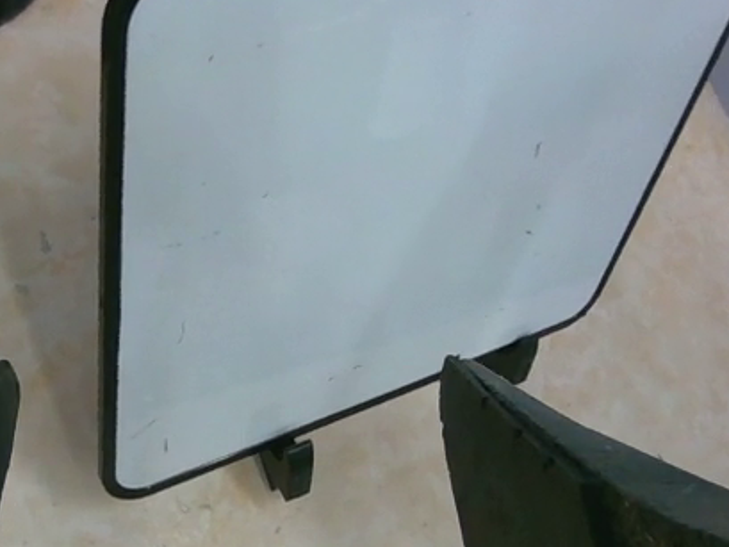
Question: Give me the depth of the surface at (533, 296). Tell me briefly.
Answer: Estimated at 413 millimeters.

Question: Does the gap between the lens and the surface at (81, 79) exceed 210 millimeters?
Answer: Yes

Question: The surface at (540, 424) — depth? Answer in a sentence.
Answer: It's about 114 millimeters away.

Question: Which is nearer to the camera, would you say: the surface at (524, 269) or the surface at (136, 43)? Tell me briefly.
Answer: The surface at (136, 43), it seems.

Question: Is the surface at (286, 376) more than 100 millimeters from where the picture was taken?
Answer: Yes

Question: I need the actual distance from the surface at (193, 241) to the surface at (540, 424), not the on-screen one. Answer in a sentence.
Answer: The distance is about 150 millimeters.

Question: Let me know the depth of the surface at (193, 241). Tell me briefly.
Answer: Depth: 238 millimeters.

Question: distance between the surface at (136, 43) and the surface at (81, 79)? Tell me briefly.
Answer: Just about 211 millimeters.

